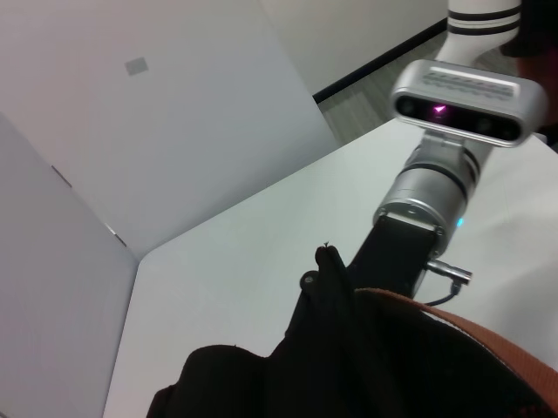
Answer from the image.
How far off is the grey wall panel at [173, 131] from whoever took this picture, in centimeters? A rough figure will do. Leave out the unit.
84

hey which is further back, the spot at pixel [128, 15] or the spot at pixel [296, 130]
spot at pixel [296, 130]

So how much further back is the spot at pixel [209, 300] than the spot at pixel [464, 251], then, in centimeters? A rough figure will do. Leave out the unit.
18

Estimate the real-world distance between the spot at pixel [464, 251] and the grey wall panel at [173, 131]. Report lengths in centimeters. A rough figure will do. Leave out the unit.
49

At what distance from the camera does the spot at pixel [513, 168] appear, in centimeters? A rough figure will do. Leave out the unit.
59

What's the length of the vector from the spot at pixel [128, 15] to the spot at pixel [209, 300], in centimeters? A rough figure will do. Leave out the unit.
41

